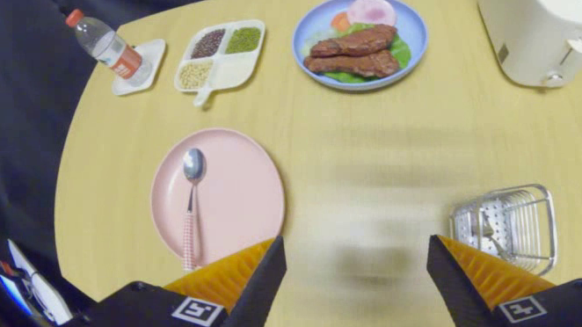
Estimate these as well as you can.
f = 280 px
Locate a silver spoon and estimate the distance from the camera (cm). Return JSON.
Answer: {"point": [193, 174], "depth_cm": 39.4}
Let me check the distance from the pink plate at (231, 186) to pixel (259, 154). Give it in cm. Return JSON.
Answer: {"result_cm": 6.7}
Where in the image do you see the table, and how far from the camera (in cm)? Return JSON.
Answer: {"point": [367, 142], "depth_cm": 34.9}
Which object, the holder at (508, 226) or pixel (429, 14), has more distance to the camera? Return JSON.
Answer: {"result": "pixel (429, 14)"}
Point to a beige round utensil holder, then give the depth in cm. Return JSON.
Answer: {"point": null, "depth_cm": null}
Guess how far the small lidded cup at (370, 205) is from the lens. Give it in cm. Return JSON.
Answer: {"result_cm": null}
